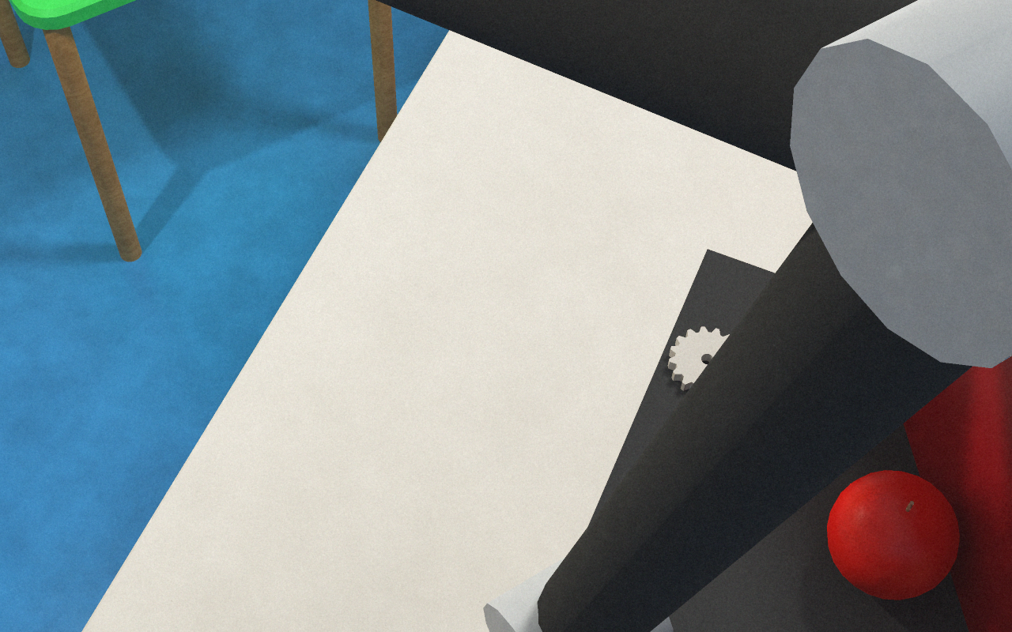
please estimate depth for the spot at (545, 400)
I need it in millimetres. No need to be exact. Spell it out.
one thousand millimetres
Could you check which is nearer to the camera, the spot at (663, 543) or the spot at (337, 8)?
the spot at (663, 543)
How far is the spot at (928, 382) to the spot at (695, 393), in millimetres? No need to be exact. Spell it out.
one hundred fifteen millimetres
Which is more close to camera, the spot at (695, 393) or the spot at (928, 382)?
the spot at (928, 382)
